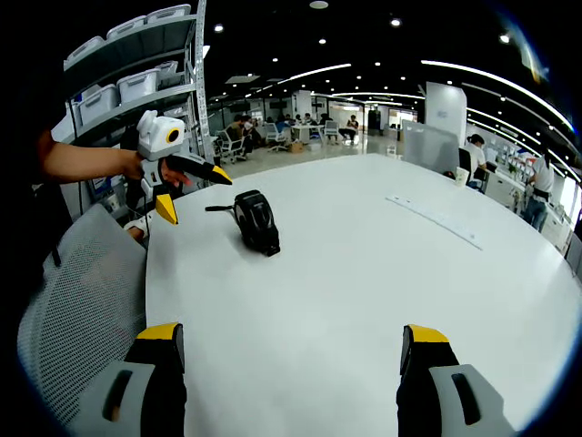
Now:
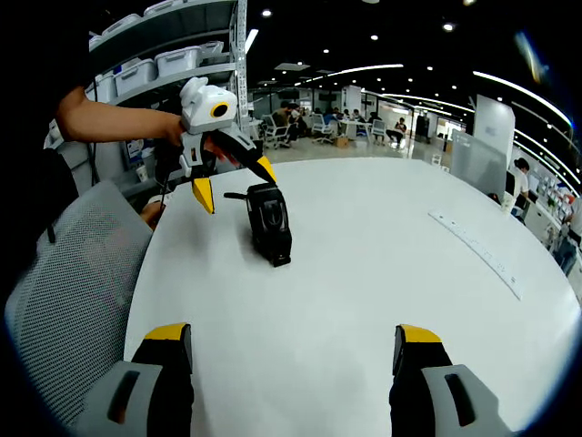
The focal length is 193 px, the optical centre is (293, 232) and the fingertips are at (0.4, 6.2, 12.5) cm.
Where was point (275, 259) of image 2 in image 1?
[268, 251]
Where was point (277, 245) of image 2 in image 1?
[268, 240]
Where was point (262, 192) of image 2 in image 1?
[249, 198]
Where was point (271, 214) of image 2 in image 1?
[261, 214]
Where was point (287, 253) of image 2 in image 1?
[276, 243]
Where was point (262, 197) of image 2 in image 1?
[250, 201]
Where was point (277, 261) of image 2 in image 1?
[270, 251]
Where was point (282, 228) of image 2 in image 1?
[269, 225]
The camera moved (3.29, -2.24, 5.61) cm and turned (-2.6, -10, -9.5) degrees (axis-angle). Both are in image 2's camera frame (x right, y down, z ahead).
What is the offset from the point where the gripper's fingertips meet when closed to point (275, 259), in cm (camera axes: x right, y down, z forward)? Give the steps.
Match in image 1: (268, 251)
Lens distortion: small
With the camera's turn undone = (268, 251) rotated by (2.6, 10, 9.5) degrees = (300, 241)
Parallax in x = 300 − 275 = 25 px
Pixels from centre = 300 − 293 = 7 px
Depth = (focal length × move right − pixels from centre × move ahead) / parallax = (193 × 3.29 − 7 × 5.61) / 25 = (634.97 − 39.27) / 25 = 595.7 / 25 = 23.8 cm
Right of the camera = (x − centre x) × depth / focal length = (275 − 293) × 23.8 / 193 = -2.2 cm
Down from the camera = (y − centre y) × depth / focal length = (259 − 232) × 23.8 / 193 = 3.3 cm
From the fingertips = (right, down, depth) − fingertips = (-2.2, 3.3, 23.8) − (0.4, 6.2, 12.5) = (-2.6, -2.9, 11.3) cm
Would closing now pinch that exact spot? no
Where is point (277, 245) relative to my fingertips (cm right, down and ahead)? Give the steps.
Match in image 1: (268, 240)
Lens distortion: small
With the camera's turn undone = (268, 240) rotated by (2.6, 10, 9.5) degrees = (301, 230)
Parallax in x = 301 − 277 = 24 px
Pixels from centre = 301 − 293 = 8 px
Depth = (focal length × move right − pixels from centre × move ahead) / parallax = (193 × 3.29 − 8 × 5.61) / 24 = (634.97 − 44.88) / 24 = 590.09 / 24 = 24.6 cm
Right of the camera = (x − centre x) × depth / focal length = (277 − 293) × 24.6 / 193 = -2.0 cm
Down from the camera = (y − centre y) × depth / focal length = (245 − 232) × 24.6 / 193 = 1.7 cm
From the fingertips = (right, down, depth) − fingertips = (-2.0, 1.7, 24.6) − (0.4, 6.2, 12.5) = (-2.4, -4.5, 12.1) cm
Would closing now pinch that exact spot? no
